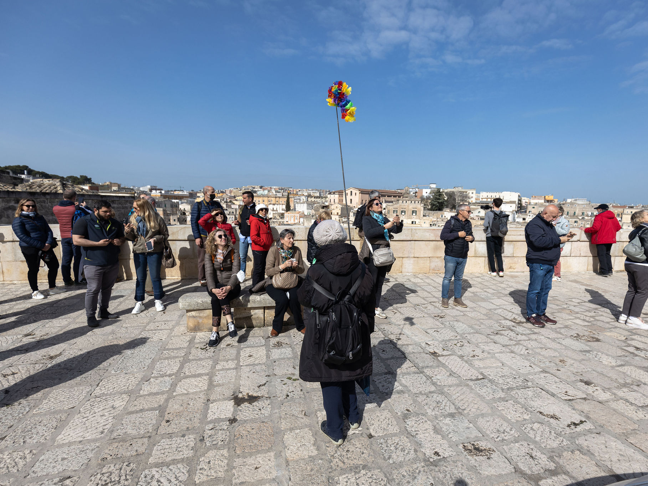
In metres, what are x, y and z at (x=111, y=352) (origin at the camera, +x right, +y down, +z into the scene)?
(-2.47, 1.28, 3.85)

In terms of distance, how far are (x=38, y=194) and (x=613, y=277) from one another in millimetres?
23318

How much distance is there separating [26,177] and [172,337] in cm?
4609

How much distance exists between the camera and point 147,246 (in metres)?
5.02

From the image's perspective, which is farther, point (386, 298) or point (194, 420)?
point (386, 298)

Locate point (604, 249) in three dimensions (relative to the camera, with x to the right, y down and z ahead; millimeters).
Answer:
(7298, 172, 8089)

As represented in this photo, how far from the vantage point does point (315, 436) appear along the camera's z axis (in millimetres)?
2498

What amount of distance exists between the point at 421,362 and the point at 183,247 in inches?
218

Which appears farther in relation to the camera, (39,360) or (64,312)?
(64,312)

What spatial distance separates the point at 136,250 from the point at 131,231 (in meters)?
0.29

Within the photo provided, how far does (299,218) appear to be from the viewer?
59.6 meters

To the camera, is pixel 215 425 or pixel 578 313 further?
pixel 578 313

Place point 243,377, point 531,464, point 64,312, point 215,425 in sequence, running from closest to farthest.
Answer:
point 531,464, point 215,425, point 243,377, point 64,312

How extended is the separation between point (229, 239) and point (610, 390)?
4.44 metres

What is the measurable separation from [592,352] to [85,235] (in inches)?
266

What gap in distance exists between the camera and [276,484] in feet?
6.76

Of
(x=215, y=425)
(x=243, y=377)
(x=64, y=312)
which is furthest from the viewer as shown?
(x=64, y=312)

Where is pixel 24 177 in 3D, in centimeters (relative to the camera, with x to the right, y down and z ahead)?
(-3230, -710, 3617)

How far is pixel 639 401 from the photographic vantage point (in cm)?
287

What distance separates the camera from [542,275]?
4.60 m

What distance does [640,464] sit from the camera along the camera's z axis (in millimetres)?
2147

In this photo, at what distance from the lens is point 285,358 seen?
12.1ft

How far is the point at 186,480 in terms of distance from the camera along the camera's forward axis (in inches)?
83.5
